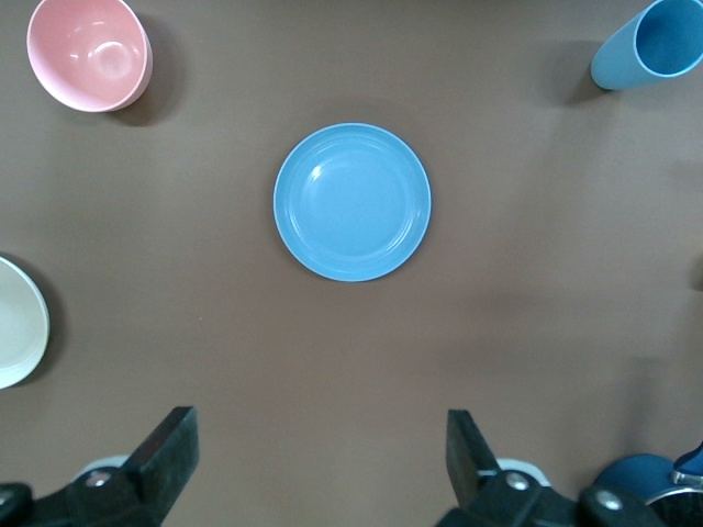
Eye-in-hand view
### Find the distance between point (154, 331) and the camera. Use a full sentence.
The camera is separated from point (154, 331) by 590 mm.

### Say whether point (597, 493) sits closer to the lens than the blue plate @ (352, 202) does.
yes

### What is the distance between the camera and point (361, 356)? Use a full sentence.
The camera is separated from point (361, 356) by 594 mm.

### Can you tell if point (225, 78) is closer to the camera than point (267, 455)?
yes

